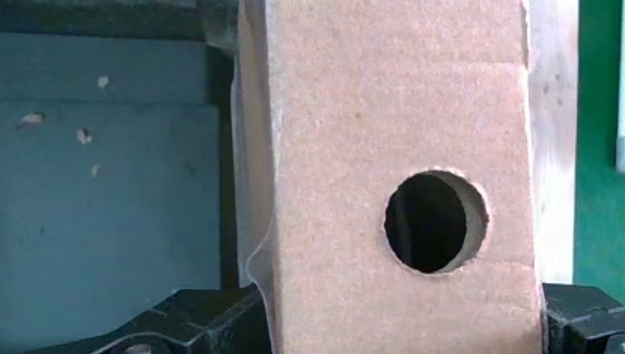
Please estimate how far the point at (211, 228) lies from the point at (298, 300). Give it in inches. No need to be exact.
14 inches.

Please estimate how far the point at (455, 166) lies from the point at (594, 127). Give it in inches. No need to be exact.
45 inches.

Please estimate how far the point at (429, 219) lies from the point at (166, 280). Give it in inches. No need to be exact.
14 inches.

